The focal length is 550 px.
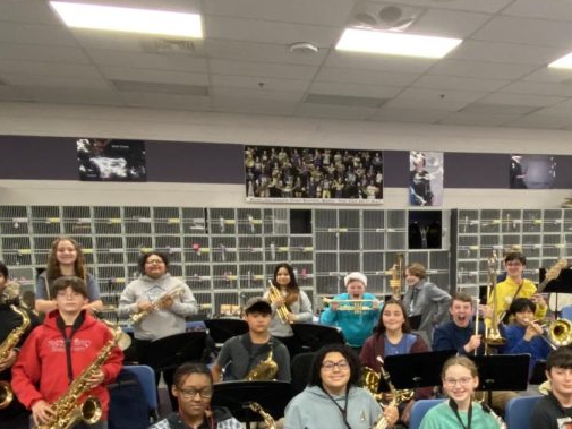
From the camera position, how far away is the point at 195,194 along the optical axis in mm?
9973

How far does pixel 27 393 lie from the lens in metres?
4.11

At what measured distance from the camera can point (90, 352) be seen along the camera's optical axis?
4.25m

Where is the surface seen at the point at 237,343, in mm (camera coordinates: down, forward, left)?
(1142, 4795, 386)

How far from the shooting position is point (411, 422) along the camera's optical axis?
11.4 feet

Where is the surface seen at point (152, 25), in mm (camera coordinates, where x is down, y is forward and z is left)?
(-1760, 5985, 1208)

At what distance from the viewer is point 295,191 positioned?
33.2 feet

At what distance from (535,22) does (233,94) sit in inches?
177

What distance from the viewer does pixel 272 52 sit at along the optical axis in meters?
6.54

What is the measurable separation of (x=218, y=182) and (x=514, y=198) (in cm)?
577

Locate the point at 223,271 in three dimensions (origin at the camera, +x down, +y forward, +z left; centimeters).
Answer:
(101, 949, 96)

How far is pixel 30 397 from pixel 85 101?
613 cm

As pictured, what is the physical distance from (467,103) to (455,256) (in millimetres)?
2769

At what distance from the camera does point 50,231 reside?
30.0 feet

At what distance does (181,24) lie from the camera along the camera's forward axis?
593 centimetres

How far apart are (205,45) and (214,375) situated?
357cm

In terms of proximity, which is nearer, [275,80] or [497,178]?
[275,80]

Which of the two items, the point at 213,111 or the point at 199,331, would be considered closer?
the point at 199,331

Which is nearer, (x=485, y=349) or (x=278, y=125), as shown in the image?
(x=485, y=349)

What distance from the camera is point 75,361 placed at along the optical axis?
4.20 meters

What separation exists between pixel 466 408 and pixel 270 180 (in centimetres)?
731

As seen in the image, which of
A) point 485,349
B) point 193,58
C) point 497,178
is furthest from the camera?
point 497,178

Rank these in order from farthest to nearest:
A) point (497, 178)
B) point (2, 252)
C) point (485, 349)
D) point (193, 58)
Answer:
point (497, 178) → point (2, 252) → point (193, 58) → point (485, 349)
